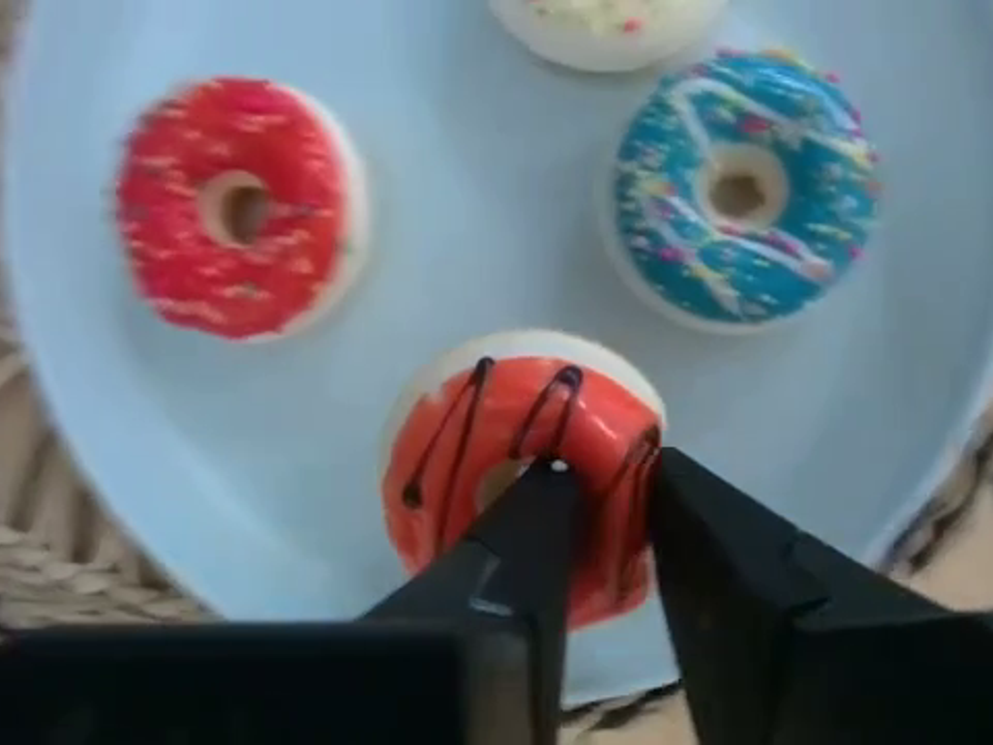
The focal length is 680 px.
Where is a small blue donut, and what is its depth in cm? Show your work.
Position in the image: (743, 187)
Edge pixels: (680, 319), (806, 67)
Size in the image = √((806 − 680)² + (319 − 67)²) = 282 px
Physical size ≈ 4.8 cm
Depth = focal length × physical size ÷ size in the image = 680 × 4.8 ÷ 282 = 11.6 cm
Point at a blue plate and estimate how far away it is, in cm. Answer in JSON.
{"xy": [220, 431], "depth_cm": 14.2}
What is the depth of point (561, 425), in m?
0.096
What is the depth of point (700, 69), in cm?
11.6
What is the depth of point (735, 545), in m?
0.074
